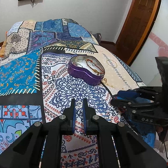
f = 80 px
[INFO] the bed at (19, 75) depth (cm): 19
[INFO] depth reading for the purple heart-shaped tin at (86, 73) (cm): 20
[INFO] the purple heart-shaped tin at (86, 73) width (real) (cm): 10
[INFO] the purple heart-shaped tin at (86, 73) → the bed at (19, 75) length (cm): 19
